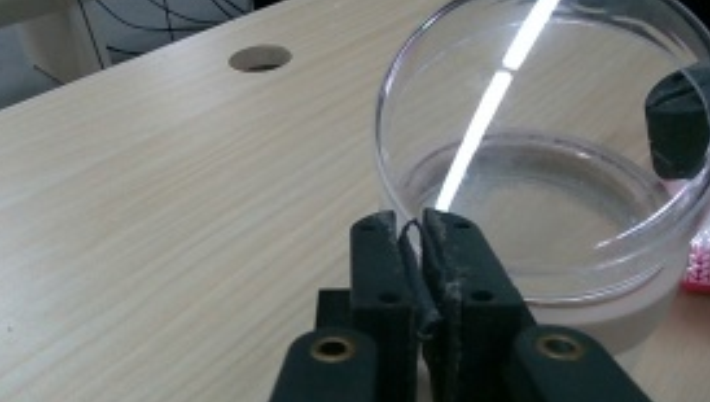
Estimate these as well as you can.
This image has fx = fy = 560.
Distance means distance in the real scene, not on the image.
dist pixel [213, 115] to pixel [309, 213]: 5.0 inches
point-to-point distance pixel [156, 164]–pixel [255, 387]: 6.8 inches
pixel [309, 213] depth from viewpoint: 11.6 inches
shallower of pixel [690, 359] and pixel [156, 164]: pixel [690, 359]
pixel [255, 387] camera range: 8.4 inches
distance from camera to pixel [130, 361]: 8.9 inches
